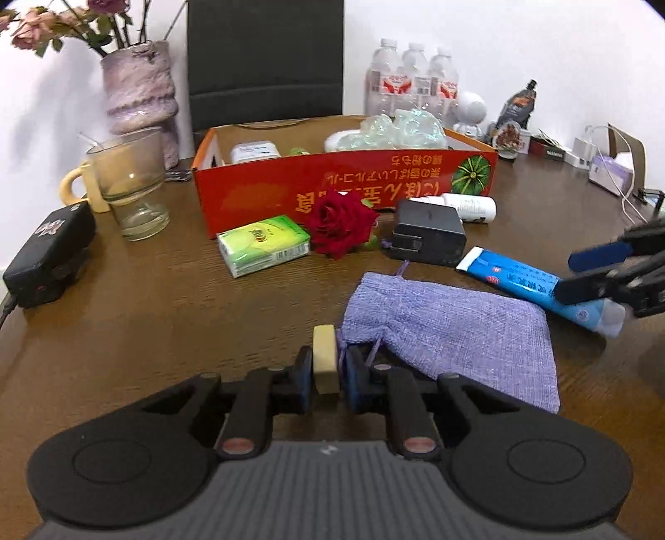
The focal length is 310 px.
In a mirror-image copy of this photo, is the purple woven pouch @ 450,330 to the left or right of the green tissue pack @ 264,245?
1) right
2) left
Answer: 2
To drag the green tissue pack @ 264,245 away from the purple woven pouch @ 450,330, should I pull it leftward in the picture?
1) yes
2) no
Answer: 1
